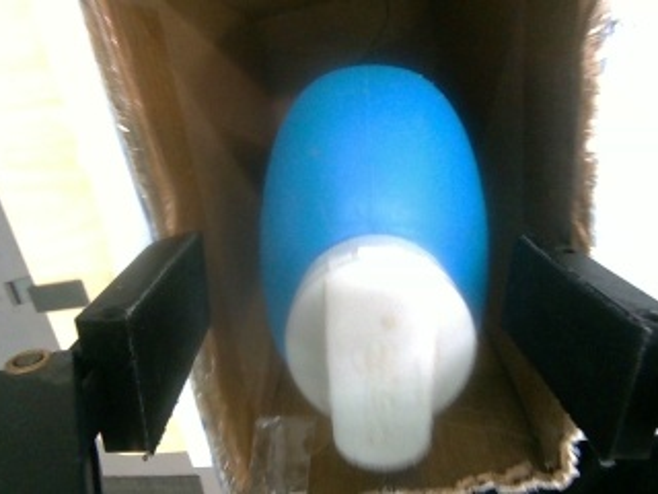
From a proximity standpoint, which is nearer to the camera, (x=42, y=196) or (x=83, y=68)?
(x=83, y=68)

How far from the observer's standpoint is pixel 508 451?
0.127 m

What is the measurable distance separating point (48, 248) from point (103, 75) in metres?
0.267

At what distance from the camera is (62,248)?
0.309 metres

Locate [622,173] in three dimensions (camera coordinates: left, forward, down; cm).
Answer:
(-16.1, 25.0, -4.0)

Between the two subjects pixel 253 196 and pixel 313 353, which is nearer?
pixel 313 353

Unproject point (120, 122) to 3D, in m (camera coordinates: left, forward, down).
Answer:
(0.046, 0.097, -0.028)

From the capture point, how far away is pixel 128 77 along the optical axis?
0.097m

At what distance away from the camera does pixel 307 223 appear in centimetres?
7.5

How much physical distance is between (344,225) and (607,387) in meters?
0.049

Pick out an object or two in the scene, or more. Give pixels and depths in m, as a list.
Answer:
- blue bottle (375, 217): 0.072 m

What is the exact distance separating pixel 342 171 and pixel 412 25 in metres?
0.190

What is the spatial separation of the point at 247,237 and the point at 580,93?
0.381 feet

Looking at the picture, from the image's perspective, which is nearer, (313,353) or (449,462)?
(313,353)

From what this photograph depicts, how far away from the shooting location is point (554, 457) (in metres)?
0.115

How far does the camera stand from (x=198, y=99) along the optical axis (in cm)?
13.5

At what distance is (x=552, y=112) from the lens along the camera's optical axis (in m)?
0.102

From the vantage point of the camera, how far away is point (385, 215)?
0.238 feet
